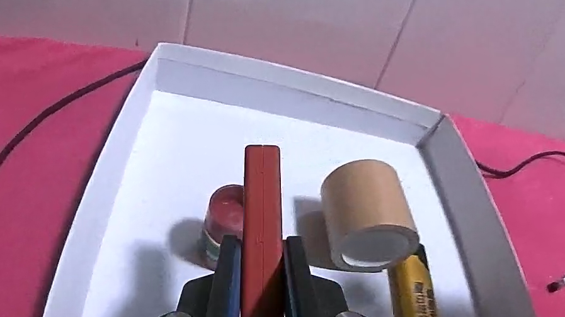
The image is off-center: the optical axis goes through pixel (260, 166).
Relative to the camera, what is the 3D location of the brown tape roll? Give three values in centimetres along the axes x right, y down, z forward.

5.7, 3.4, 18.9

